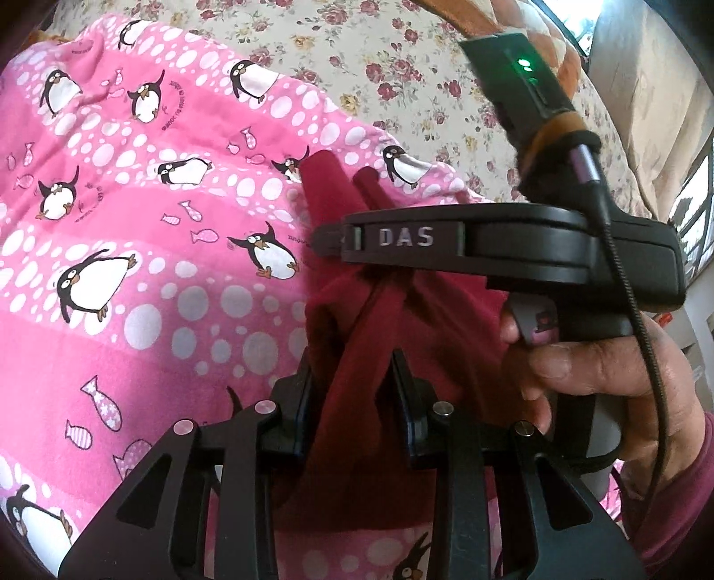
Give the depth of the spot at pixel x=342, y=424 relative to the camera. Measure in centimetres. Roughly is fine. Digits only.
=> 9
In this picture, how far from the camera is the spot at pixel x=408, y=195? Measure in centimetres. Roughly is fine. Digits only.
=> 29
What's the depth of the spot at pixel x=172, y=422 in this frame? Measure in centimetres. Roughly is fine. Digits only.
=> 9
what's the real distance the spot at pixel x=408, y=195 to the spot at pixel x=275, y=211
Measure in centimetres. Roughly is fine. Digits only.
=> 15
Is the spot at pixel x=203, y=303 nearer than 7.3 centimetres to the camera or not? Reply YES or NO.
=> NO
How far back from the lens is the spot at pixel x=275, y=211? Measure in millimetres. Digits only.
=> 225
